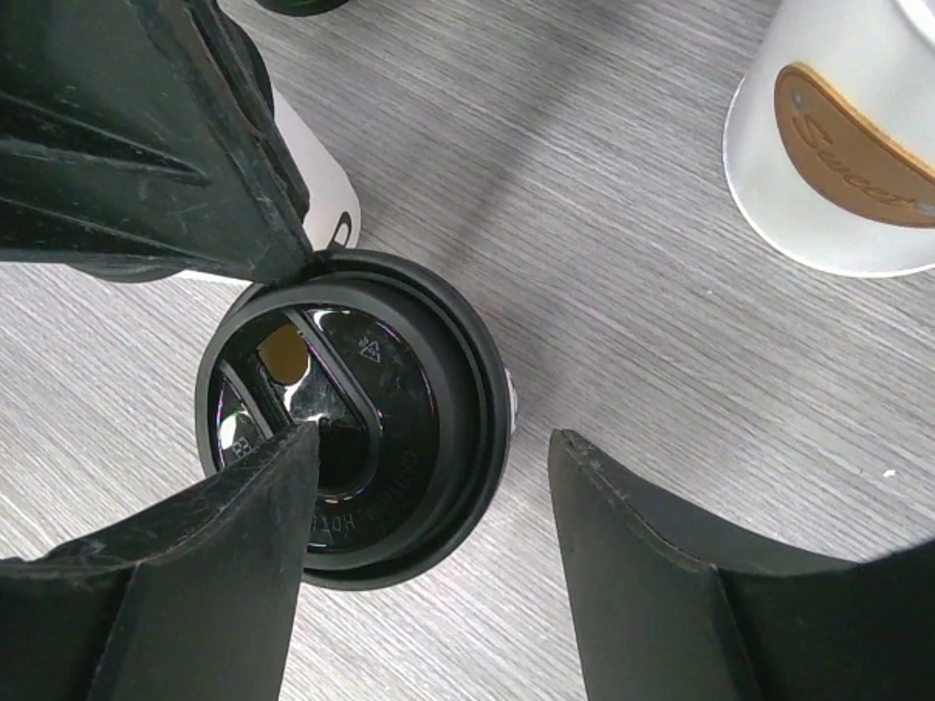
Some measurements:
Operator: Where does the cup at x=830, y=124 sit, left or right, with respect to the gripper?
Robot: right
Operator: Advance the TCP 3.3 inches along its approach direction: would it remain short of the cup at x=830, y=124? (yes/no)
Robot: no
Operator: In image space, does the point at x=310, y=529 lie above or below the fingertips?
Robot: below
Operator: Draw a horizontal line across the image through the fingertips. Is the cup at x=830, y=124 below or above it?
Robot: above
